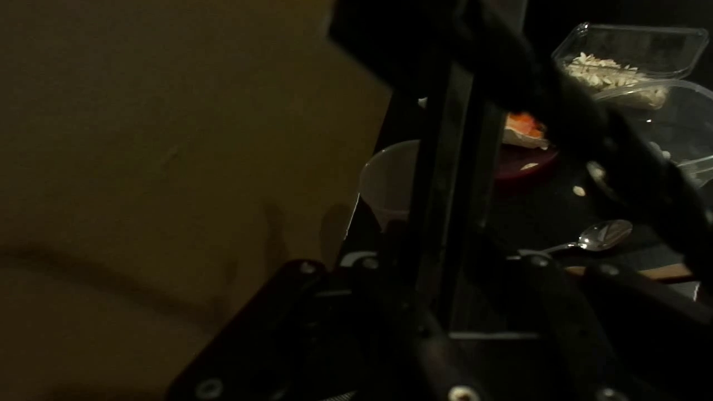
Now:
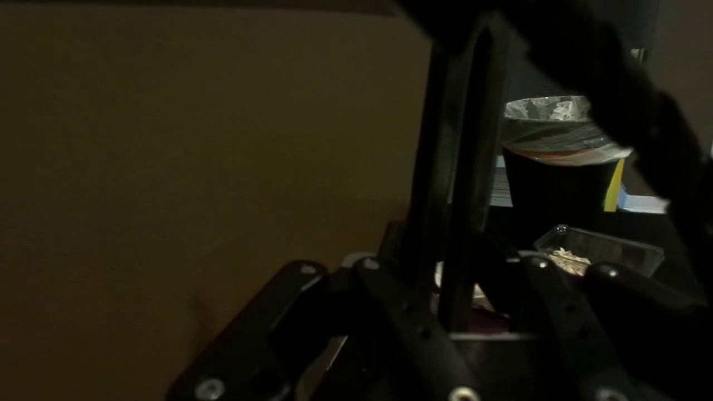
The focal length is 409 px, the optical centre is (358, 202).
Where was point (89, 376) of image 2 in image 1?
[67, 349]
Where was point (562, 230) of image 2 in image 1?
[583, 30]
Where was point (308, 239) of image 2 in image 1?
[290, 110]
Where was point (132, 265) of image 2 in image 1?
[61, 213]
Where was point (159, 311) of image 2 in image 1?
[126, 252]
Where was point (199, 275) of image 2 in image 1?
[163, 195]
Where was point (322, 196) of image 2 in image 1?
[293, 53]
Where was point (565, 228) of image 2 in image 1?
[586, 27]
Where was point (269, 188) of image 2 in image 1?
[219, 59]
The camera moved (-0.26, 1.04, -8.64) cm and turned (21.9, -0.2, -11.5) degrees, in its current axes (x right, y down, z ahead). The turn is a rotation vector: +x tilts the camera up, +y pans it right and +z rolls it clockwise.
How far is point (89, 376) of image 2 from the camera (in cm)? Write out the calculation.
In image 1: (67, 349)
Lens distortion: small
Without the rotation = (67, 349) rotated by (-21.9, 0.2, 11.5) degrees = (-40, 480)
Disparity in x = -40 - 89 = -129 px
Pixels from centre = -40 - 358 = -398 px
Depth = (focal length * move right - pixels from centre * move ahead) / disparity = (409 * (-0.26) - (-398) * (-8.64)) / (-129) = (-106.34 - 3438.72) / (-129) = -3545.06 / (-129) = 27.5 cm
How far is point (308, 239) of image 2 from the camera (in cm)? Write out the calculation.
In image 1: (290, 110)
Lens distortion: small
Without the rotation = (290, 110) rotated by (-21.9, 0.2, 11.5) degrees = (296, 256)
Disparity in y = 256 - 239 = 17 px
Pixels from centre = 256 - 202 = 54 px
Depth = (focal length * move down - pixels from centre * move ahead) / disparity = (409 * 1.04 - 54 * (-8.64)) / 17 = (425.36 - (-466.56)) / 17 = 891.92 / 17 = 52.5 cm
